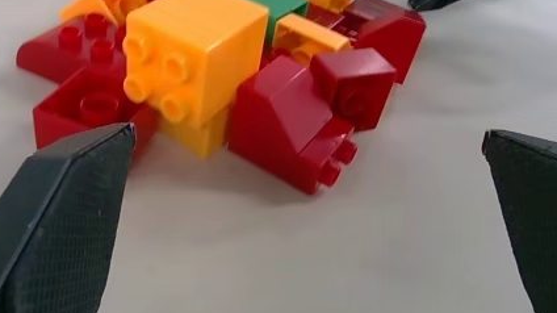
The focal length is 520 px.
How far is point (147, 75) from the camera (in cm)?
17.5
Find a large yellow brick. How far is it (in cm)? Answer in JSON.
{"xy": [192, 53], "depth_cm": 16.4}
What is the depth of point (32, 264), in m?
0.061
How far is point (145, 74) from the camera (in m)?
0.175
